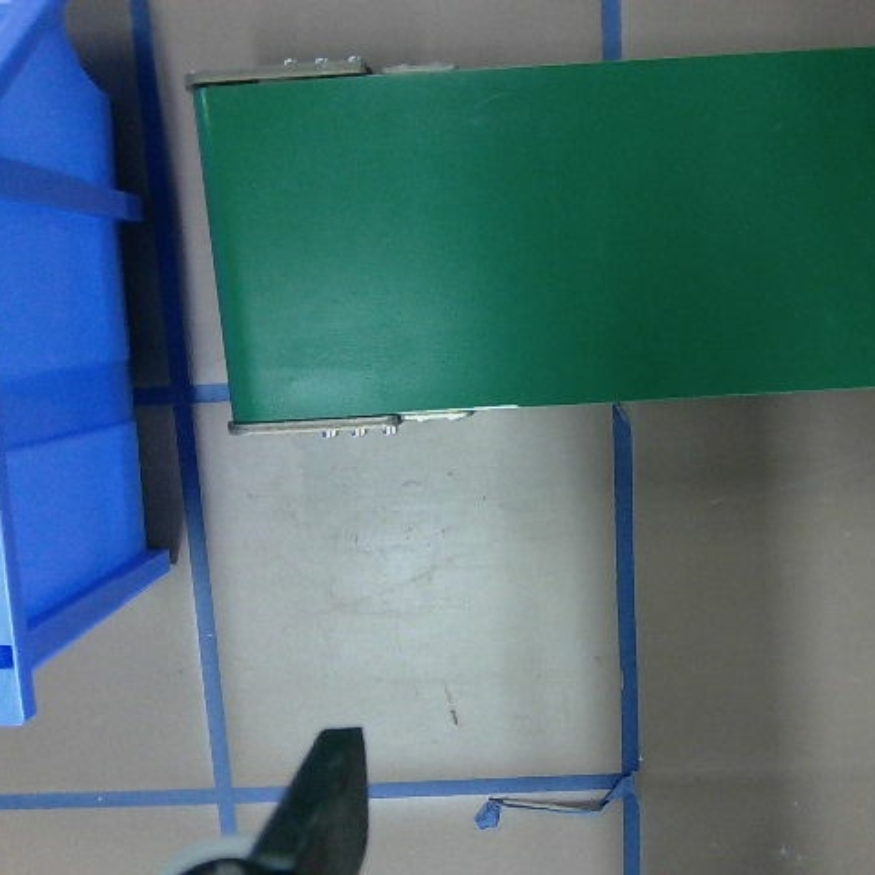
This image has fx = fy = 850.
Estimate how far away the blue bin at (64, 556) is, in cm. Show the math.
Physical size: about 27.0 cm
Opposite edges: (73, 53), (73, 638)
Size in the image = 638 - 53 = 585 px
Distance = focal length * physical size / size in the image = 850 * 27.0 / 585 = 39.2 cm
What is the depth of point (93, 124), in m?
0.41
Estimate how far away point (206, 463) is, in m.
0.47
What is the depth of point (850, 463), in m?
0.47
